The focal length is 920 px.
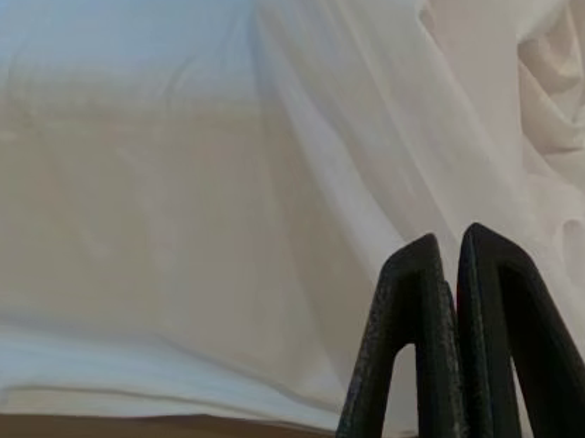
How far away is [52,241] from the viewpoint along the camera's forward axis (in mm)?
631

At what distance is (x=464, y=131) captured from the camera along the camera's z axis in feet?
1.10

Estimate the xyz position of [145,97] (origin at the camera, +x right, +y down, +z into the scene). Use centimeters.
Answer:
(-8.3, -6.9, 55.4)

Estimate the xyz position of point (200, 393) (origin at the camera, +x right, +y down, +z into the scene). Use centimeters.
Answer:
(-6.0, 11.8, 61.9)

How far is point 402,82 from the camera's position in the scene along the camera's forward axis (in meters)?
0.34

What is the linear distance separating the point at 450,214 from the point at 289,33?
111 mm

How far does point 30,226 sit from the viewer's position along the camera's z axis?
631mm

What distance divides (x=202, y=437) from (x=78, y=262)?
0.21 metres

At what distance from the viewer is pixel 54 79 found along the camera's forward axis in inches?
22.59

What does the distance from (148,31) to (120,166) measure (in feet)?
0.27

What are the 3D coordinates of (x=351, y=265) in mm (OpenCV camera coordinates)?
(36, 28, 543)

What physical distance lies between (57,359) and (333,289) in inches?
8.81

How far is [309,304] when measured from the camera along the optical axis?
0.57 meters

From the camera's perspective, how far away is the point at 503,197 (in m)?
0.34

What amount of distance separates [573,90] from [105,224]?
0.31m

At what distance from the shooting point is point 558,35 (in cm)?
44.6

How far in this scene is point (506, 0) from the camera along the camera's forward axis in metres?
0.37
